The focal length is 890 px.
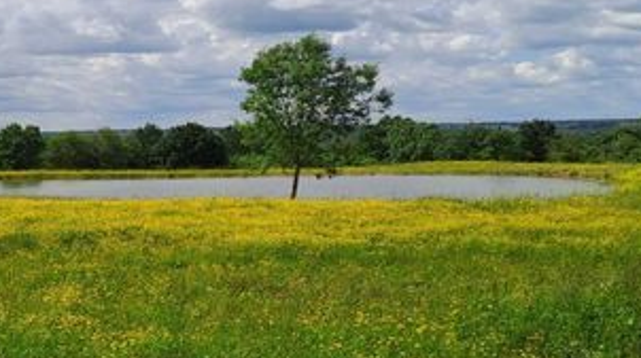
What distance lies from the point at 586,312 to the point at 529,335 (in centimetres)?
115

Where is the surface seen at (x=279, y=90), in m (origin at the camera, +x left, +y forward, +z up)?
(3.15, 65.51, 6.54)

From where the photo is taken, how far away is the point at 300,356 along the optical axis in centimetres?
1217

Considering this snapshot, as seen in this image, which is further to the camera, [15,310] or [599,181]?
[599,181]

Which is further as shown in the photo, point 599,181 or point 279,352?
point 599,181

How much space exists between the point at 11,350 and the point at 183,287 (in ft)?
19.9

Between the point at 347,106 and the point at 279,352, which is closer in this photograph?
the point at 279,352

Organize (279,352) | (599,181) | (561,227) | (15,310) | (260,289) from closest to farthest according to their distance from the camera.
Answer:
(279,352)
(15,310)
(260,289)
(561,227)
(599,181)

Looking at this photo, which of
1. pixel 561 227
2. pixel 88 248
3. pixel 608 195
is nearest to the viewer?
pixel 88 248

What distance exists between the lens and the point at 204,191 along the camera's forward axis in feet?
229

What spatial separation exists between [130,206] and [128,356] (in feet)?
94.9

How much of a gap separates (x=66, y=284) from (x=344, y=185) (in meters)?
62.7

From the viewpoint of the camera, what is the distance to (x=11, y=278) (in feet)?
60.9

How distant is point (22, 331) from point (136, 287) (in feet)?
15.5

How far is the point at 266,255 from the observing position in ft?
75.3

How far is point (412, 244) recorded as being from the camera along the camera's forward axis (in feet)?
83.0

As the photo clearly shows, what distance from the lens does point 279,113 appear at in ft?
214

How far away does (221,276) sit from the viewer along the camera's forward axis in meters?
19.1

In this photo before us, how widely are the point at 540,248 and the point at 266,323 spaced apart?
40.2 feet

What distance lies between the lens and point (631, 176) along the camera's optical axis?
79133mm

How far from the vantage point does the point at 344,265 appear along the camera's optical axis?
2119 centimetres

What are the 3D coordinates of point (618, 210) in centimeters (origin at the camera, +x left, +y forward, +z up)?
(-1168, 3902, -121)

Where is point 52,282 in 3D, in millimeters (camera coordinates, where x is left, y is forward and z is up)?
(5663, 18200, -2233)
